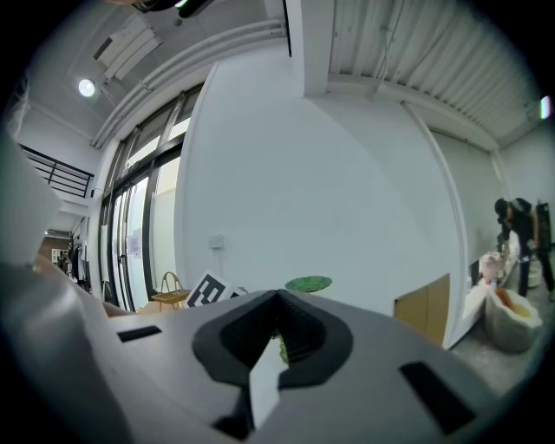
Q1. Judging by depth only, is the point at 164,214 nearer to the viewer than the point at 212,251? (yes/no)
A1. no

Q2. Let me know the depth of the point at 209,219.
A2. It's about 82.2 cm away.

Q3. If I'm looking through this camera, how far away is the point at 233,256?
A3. Estimated at 76.7 cm.

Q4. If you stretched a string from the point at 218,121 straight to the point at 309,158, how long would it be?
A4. Around 90.8 cm, point to point.

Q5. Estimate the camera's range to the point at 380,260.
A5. Maybe 65.1 cm.

